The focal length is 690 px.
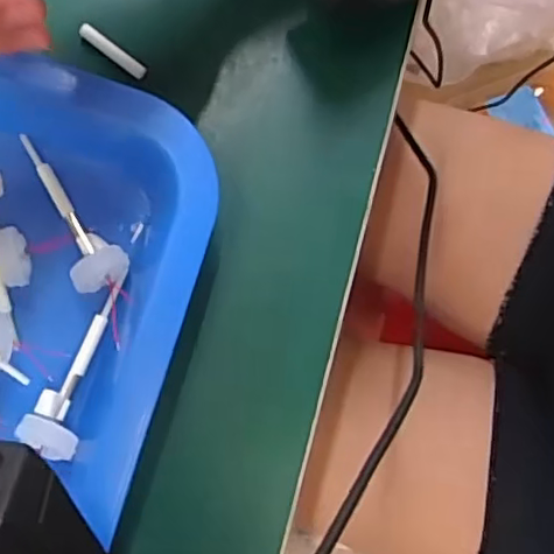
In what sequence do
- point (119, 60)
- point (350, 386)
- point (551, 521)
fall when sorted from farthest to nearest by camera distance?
point (350, 386), point (551, 521), point (119, 60)

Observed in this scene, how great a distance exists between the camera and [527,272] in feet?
1.508

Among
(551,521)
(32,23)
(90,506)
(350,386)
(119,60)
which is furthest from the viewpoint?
(350,386)

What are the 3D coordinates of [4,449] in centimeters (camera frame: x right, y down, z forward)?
(-7.0, 4.4, 17.5)

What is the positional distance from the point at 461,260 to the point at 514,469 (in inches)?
5.29

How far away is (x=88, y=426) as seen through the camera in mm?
244

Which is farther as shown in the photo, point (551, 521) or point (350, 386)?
point (350, 386)

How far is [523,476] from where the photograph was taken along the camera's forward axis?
443 millimetres

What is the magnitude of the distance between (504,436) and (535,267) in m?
0.109

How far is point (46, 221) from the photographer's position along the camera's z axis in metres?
0.245

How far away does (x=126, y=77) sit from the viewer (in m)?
0.265

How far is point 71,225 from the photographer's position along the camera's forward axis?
0.242m

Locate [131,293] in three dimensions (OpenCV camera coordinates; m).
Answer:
(-0.055, 0.006, 0.258)

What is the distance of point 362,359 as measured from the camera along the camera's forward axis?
0.498m

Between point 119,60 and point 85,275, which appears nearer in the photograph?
point 85,275

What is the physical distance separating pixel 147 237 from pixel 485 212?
0.902 feet

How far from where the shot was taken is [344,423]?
1.573ft

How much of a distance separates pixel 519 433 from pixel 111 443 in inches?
11.86

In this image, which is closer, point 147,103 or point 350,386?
point 147,103

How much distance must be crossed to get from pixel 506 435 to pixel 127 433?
0.293 meters

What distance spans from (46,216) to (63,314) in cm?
3.6

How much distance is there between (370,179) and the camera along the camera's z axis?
271 millimetres

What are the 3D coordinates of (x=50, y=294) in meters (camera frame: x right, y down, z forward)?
(-0.082, 0.006, 0.246)
